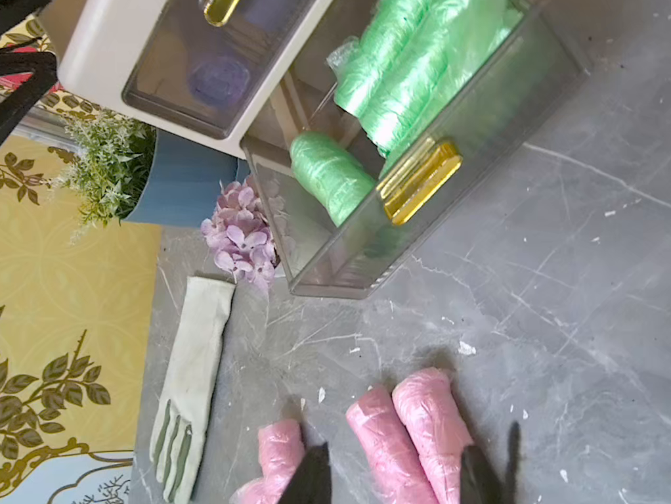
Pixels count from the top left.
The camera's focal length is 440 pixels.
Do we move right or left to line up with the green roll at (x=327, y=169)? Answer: left
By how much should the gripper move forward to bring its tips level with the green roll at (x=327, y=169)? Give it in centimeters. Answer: approximately 20.5 cm
